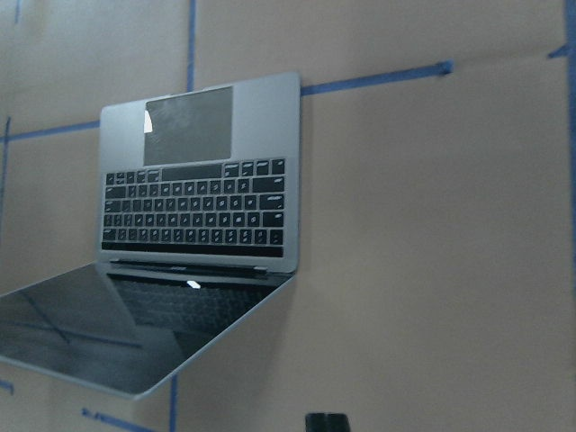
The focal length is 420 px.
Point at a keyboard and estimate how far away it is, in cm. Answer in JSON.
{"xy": [222, 209], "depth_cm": 46.4}
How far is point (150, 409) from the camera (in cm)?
49.8
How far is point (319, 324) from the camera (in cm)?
40.8
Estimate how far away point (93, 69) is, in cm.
60.8
